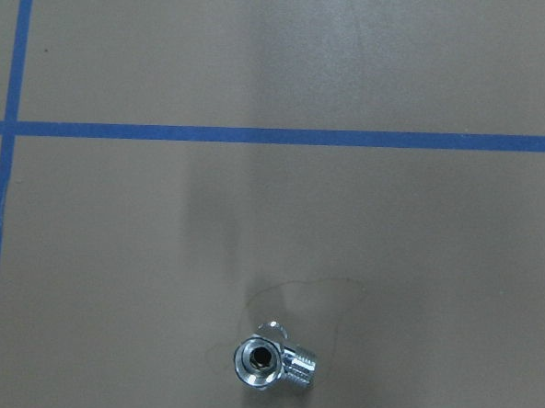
What's the camera depth reading for the pipe located at (271, 362)? Report lengths in centimeters. No need to be exact. Number only. 22
Point (372, 146) — depth? Report lengths in centimeters. No need to be exact. Number only. 27
Camera-to-point (472, 170) range? Report lengths in centimeters. No need to be exact. Number only. 26
How far into the scene is point (423, 85), counting from the camera? Report lengths in centimeters. No need to be exact. Number only. 27
Checking: how far is point (423, 85) from the pipe located at (271, 362)? Report lengths in centimeters. No need to be exact. Number only. 19
